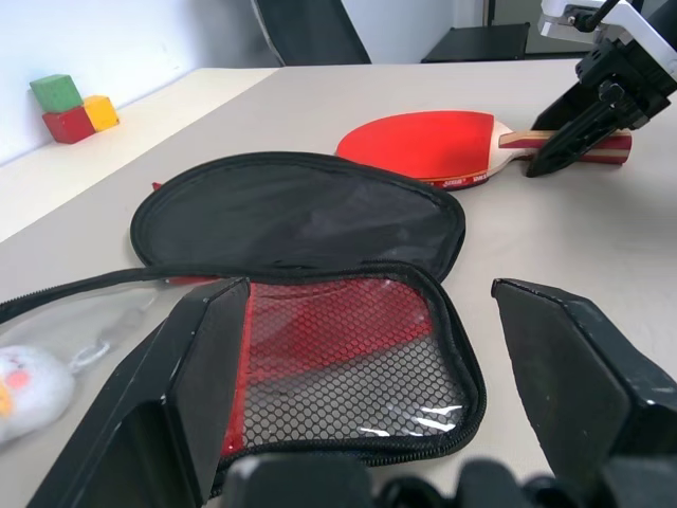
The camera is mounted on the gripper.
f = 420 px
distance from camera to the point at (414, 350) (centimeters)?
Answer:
21.5 centimeters
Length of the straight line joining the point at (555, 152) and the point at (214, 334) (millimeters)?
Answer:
328 millimeters
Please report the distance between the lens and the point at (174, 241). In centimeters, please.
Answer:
32.5 centimeters
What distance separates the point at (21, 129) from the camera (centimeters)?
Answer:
59.7 centimeters
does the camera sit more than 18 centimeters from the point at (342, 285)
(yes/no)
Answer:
yes
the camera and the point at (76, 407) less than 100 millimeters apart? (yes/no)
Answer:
no
